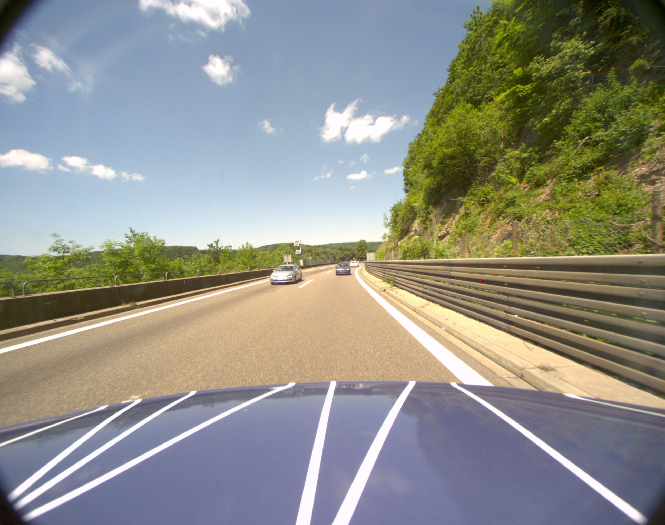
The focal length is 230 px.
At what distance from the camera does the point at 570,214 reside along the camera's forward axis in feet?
24.5

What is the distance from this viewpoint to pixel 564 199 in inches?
331

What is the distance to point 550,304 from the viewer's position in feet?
10.5

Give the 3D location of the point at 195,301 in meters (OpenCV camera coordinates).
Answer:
(-6.38, 1.67, 10.75)

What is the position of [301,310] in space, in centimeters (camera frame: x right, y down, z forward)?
(-114, 159, 826)

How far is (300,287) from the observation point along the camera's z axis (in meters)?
15.4

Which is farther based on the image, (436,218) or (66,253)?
(436,218)

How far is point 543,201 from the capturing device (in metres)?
9.40

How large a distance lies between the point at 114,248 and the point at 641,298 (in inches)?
830

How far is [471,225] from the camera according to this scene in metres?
13.9

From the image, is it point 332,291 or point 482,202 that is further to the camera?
point 482,202

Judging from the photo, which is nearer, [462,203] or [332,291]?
[332,291]

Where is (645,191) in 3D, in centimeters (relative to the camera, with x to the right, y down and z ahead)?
(770, -182, 577)

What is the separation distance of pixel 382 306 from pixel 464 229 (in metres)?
9.76

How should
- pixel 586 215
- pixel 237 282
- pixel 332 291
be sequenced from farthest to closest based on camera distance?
pixel 237 282, pixel 332 291, pixel 586 215

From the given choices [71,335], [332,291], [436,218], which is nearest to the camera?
[71,335]

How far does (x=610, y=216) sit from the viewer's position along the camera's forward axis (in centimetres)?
518

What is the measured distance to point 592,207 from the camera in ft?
22.5

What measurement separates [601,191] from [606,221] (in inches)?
76.9

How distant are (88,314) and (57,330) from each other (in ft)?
5.01

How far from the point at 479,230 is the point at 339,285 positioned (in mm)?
8944

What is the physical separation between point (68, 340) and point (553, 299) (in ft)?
31.4

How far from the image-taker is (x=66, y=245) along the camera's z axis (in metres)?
13.5
